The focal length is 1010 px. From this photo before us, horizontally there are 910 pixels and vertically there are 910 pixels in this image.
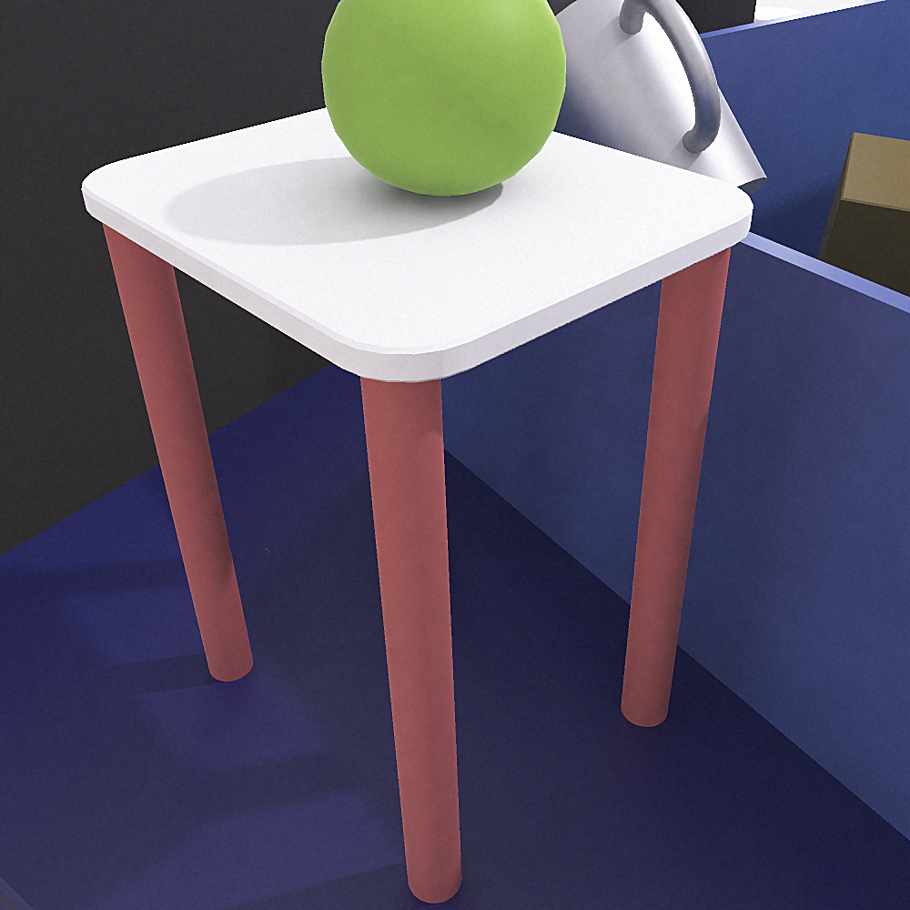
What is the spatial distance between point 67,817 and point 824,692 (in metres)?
0.257

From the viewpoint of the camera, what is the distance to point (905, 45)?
60.2 centimetres

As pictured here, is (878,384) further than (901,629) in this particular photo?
No

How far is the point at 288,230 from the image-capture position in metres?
0.248

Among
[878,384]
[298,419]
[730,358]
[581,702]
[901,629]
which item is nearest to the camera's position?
[878,384]

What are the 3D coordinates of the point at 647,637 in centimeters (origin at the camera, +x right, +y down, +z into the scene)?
(6.5, 6.2, 34.0)

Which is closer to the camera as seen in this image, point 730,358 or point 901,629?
point 901,629

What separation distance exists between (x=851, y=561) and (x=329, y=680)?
0.195m

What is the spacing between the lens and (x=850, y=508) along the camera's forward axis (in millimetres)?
297

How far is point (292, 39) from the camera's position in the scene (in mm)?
711

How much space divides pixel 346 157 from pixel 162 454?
114mm

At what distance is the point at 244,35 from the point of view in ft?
2.223

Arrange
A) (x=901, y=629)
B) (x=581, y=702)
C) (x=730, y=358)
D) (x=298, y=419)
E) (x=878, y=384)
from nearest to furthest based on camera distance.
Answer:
(x=878, y=384)
(x=901, y=629)
(x=730, y=358)
(x=581, y=702)
(x=298, y=419)

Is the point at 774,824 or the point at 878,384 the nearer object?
the point at 878,384

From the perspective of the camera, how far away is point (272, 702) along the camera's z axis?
37.9 cm

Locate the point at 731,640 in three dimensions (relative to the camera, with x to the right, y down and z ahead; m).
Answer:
(0.101, 0.068, 0.367)

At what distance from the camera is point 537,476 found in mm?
445

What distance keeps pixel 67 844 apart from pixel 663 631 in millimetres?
209

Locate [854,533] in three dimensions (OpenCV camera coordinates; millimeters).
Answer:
(119, 23, 299)

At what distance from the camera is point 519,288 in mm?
217

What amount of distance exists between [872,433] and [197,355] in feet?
1.823

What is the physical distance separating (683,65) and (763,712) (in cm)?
24.5

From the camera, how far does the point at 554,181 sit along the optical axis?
0.889 feet
